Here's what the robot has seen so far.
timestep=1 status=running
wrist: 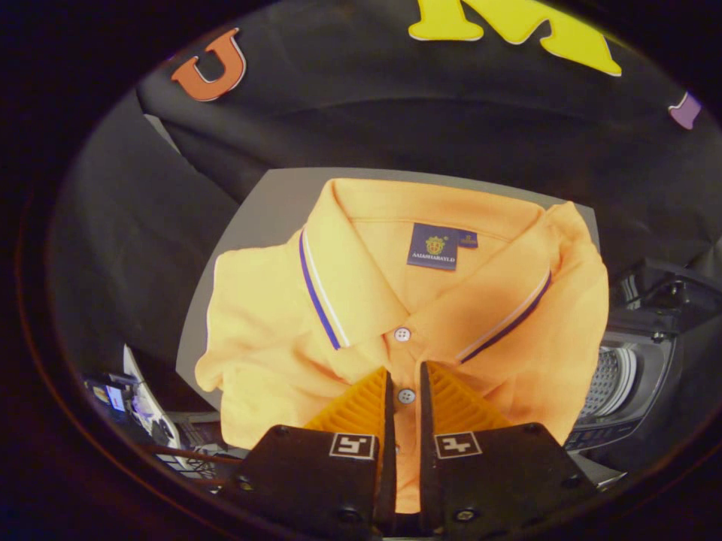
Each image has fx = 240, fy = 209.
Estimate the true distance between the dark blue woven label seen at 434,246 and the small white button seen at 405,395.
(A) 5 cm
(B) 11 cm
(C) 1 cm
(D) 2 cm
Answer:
B
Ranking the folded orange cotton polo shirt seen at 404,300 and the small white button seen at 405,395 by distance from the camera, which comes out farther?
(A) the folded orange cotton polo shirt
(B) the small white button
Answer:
A
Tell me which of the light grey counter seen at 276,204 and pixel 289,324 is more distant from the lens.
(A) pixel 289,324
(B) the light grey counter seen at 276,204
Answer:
B
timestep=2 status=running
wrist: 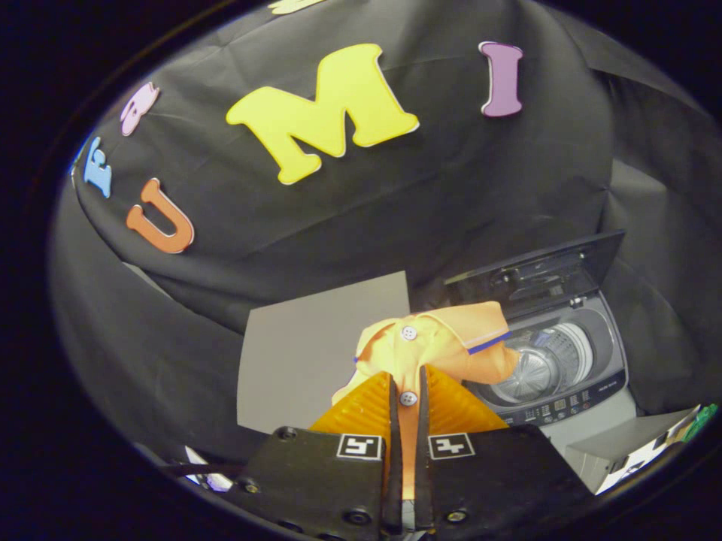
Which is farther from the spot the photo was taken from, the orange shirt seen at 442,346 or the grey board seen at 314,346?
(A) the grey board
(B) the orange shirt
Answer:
A
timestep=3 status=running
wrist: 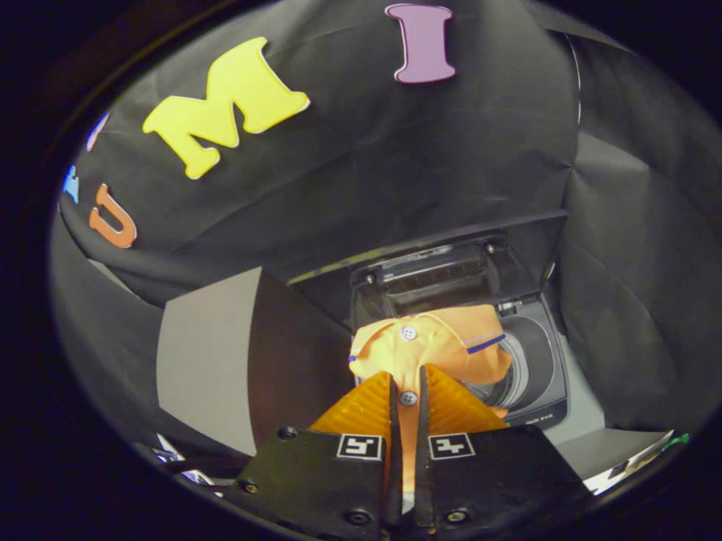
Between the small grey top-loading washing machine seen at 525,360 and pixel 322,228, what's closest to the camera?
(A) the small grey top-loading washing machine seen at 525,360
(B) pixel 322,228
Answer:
A
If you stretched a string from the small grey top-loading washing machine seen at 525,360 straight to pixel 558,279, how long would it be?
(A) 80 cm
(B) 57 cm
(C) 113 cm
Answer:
B
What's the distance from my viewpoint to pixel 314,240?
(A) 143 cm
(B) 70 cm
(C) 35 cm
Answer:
B
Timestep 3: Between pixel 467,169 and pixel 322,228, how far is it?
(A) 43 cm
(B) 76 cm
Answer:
A
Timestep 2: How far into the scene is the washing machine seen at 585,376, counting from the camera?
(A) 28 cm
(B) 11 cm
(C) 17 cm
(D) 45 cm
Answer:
A
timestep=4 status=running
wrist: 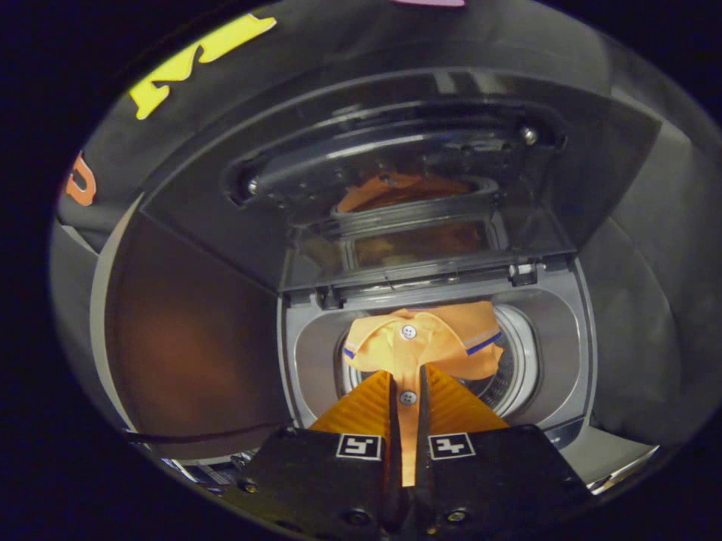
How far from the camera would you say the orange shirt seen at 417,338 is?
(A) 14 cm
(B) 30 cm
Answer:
A
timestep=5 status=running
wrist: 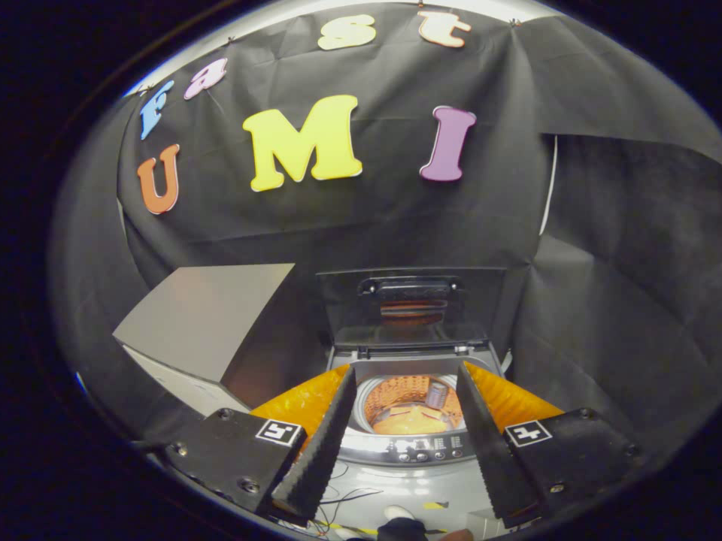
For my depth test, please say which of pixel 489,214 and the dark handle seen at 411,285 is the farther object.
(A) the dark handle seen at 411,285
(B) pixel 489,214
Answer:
B
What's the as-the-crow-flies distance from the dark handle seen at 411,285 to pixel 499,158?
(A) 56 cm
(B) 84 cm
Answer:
A
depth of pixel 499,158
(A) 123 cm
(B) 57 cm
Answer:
B
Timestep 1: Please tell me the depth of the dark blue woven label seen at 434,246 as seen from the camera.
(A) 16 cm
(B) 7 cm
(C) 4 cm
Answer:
A
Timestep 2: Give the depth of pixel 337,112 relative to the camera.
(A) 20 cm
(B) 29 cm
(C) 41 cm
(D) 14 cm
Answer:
C
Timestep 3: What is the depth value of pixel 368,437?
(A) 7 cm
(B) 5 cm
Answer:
A
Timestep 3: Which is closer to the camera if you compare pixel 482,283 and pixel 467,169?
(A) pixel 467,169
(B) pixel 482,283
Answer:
B
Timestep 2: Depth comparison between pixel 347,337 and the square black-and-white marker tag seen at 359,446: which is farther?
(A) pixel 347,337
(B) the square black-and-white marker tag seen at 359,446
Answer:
A
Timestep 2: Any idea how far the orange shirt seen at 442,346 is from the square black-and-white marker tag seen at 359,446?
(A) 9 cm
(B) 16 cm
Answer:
A
